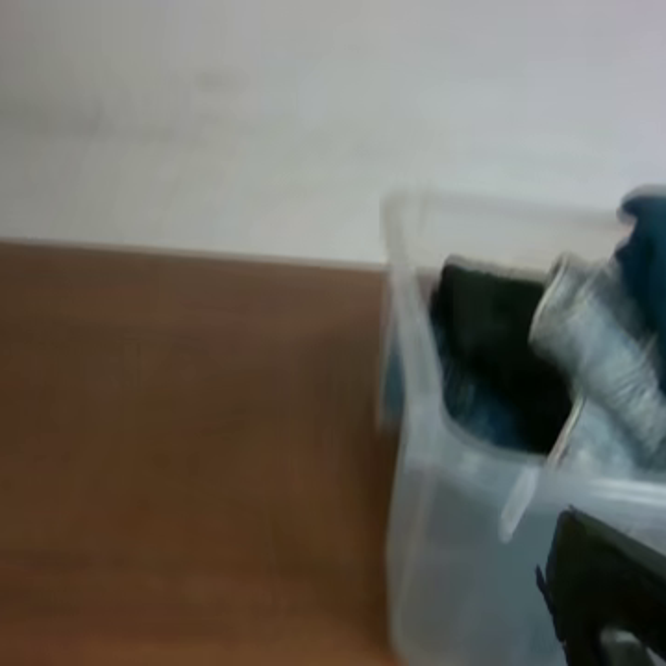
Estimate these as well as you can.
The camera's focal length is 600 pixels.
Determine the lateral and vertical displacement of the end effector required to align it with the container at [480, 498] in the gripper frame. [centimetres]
7.3 right and 6.4 down
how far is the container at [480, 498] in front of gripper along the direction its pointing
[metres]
0.085
